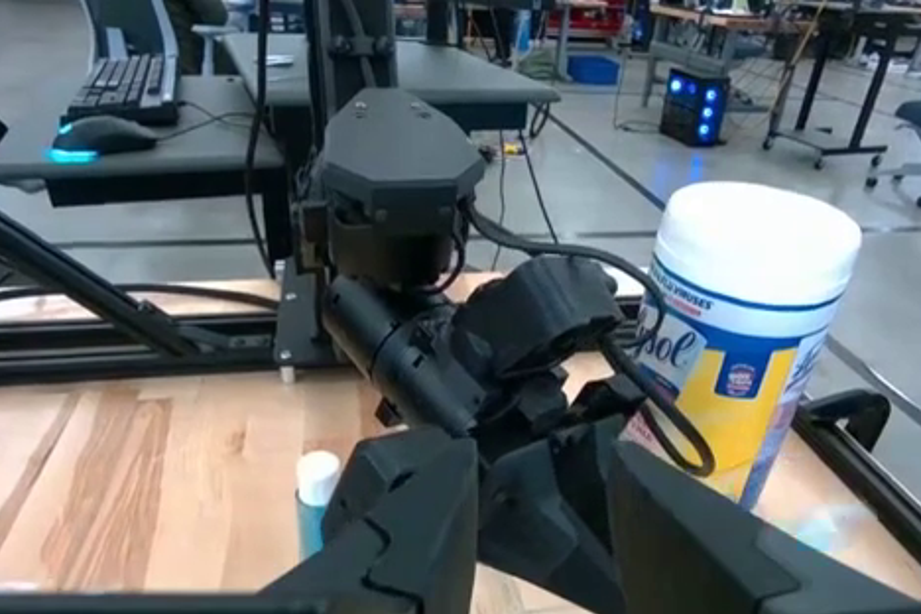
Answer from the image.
- wrist-cam end effector alignment to the white cap seen at 317,471: 0.097m to the left / 0.118m down
- the white cap seen at 317,471 offset from the gripper tips along pointing direction: 0.196m
